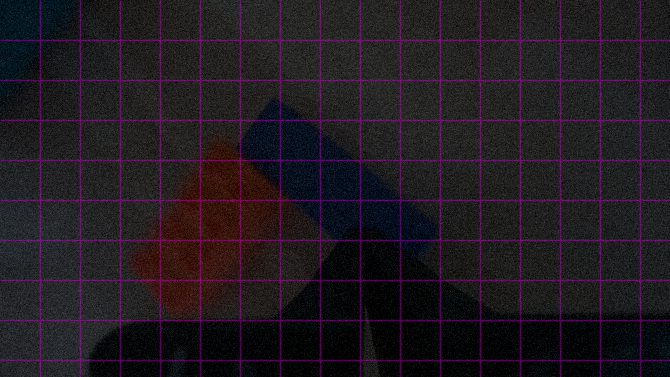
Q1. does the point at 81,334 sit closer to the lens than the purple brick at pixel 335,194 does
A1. no

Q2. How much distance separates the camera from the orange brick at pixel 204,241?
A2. 0.111 m

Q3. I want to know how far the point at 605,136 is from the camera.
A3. 0.091 m

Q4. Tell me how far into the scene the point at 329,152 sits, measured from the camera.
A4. 0.104 m

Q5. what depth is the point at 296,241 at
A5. 0.116 m

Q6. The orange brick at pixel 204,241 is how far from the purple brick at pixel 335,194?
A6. 0.047 m

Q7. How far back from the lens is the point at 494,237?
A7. 0.098 m

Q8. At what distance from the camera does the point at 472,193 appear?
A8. 0.100 m

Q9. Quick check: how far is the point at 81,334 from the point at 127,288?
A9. 0.033 m

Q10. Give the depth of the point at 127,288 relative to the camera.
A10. 0.137 m

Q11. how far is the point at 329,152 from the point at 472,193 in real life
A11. 0.045 m

